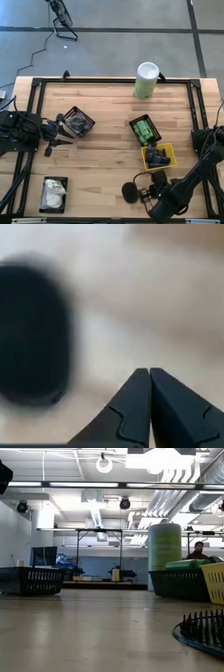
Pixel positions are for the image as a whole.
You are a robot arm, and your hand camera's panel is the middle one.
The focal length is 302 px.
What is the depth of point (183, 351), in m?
0.177
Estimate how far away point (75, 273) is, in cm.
18.8
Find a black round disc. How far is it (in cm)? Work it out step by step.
Location: (20, 336)
Edges: (20, 258), (24, 406)
Span in the image = sqrt((24 - 20)^2 + (406 - 258)^2) = 148 px
Real span: about 9.6 cm
Distance = focal length * real span / span in the image = 302 * 9.6 / 148 = 19.6 cm
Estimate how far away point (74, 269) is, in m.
0.188
